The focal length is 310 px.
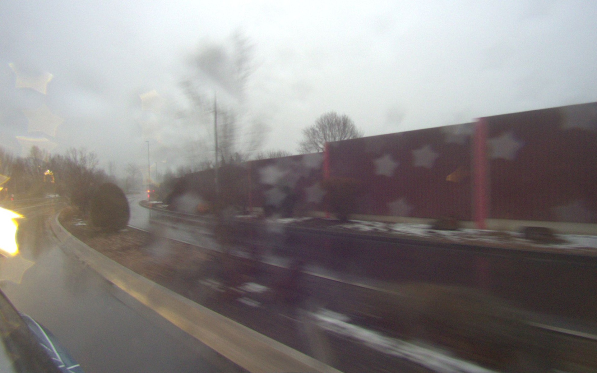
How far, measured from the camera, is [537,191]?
852 centimetres

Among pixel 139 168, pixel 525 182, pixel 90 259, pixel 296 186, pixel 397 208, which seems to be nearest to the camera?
pixel 525 182

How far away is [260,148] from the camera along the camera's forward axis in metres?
4.96

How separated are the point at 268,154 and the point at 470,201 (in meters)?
7.62

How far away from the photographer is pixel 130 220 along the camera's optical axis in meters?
10.6

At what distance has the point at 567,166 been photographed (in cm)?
809

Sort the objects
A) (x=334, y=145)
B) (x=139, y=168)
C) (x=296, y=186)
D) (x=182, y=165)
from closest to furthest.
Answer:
(x=182, y=165) < (x=334, y=145) < (x=296, y=186) < (x=139, y=168)

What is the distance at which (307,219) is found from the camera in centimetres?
1275

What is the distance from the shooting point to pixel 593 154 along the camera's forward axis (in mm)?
7755

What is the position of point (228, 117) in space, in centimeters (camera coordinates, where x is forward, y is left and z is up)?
(459, 96, 97)

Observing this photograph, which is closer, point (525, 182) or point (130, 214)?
point (525, 182)

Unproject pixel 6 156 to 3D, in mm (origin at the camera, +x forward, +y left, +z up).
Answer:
(35710, 33035, 3243)

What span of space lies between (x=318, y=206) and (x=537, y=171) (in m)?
7.90

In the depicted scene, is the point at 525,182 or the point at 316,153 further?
the point at 316,153

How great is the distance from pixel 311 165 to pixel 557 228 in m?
8.81

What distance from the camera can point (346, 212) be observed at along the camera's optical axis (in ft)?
37.2

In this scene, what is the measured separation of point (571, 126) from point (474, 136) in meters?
2.20

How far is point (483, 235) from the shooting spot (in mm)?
8051

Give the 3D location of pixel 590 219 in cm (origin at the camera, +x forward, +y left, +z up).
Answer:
(786, -750, -84)

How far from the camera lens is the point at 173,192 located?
28.2 meters

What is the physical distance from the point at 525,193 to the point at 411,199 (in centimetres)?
325

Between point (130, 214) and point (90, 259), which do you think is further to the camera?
point (90, 259)

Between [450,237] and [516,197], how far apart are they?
2363 millimetres
